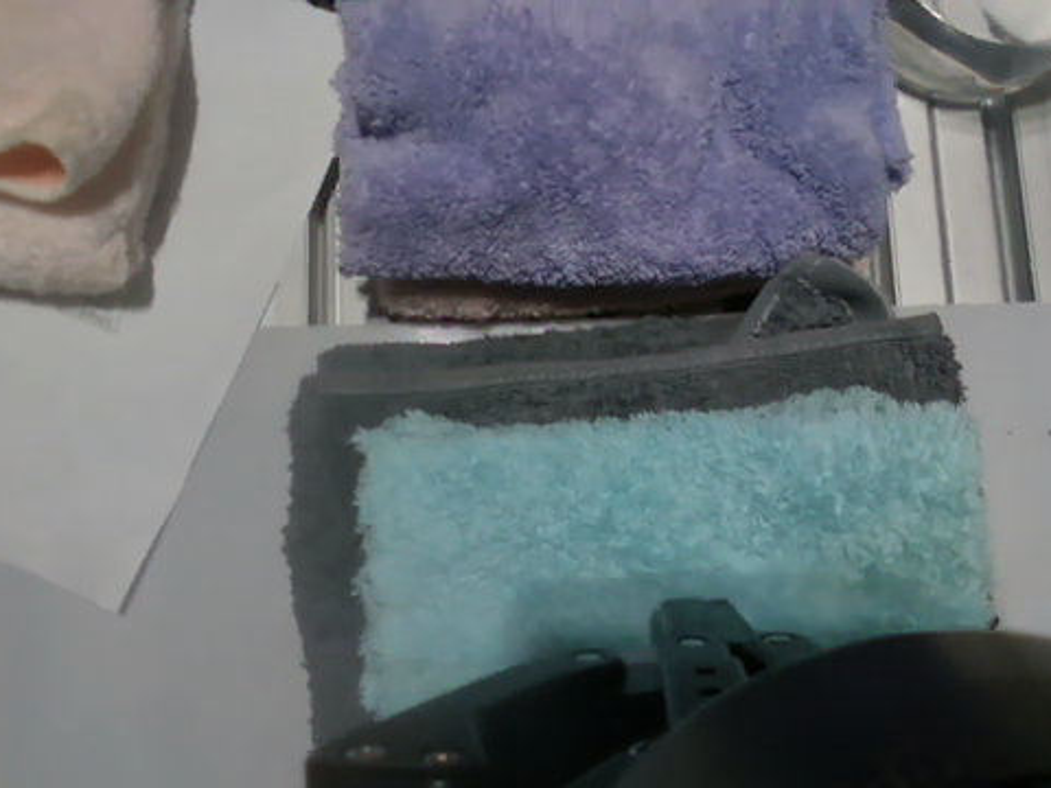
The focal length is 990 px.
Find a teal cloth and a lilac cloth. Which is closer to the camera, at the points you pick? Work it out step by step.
Teal cloth: pixel (791, 506), depth ≈ 23.2 cm
Lilac cloth: pixel (592, 141), depth ≈ 26.3 cm
Compare the depths: 23.2 < 26.3
Closer: teal cloth
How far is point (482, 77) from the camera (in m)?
0.258
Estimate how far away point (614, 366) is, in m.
0.273
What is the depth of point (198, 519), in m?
0.314
